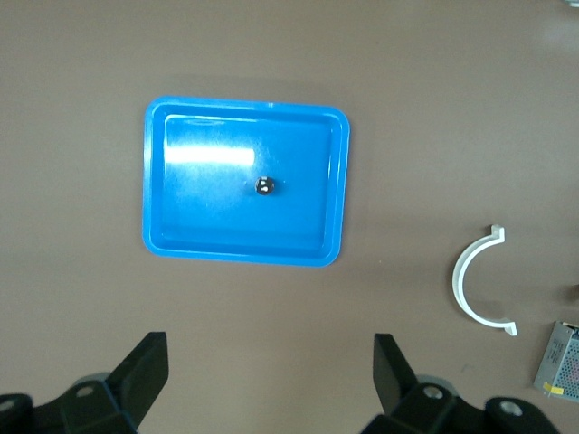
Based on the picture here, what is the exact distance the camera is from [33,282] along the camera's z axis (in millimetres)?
622

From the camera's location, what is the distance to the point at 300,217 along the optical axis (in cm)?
61.0

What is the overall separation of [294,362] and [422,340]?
0.776 ft

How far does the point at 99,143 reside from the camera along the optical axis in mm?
595

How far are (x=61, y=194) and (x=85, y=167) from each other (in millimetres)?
65

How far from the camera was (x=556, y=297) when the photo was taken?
2.067ft

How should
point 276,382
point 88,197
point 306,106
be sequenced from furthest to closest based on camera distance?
point 276,382 → point 88,197 → point 306,106

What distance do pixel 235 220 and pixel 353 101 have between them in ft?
0.93

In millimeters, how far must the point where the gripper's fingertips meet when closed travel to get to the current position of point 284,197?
453

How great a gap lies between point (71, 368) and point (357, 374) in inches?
20.84

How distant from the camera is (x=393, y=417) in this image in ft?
0.29

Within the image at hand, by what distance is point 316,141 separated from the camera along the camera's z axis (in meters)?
0.59

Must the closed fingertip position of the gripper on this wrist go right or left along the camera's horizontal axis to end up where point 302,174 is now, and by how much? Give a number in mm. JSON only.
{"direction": "right", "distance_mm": 28}

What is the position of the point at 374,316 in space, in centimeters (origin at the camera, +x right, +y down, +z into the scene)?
(14.9, 17.4, 63.2)

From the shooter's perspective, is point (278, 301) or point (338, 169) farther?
point (278, 301)

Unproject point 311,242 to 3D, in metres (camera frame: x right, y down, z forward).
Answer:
(0.034, 0.038, 0.615)

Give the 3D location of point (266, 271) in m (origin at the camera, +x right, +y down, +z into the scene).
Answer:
(-0.046, 0.090, 0.622)

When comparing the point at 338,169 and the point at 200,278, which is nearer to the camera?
the point at 338,169

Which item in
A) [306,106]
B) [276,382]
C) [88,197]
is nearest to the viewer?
[306,106]

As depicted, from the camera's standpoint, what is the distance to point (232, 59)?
58.1 cm

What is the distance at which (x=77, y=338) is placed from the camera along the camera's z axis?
0.63 m

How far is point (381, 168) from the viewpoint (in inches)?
23.71

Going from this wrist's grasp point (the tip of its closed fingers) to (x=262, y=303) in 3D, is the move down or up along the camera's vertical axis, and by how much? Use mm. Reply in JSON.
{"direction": "down", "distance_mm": 85}

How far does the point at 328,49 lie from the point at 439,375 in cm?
61.4

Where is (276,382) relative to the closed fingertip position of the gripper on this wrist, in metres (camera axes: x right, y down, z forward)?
(-0.019, 0.237, 0.481)

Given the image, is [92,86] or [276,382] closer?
[92,86]

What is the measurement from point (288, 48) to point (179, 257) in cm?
39.4
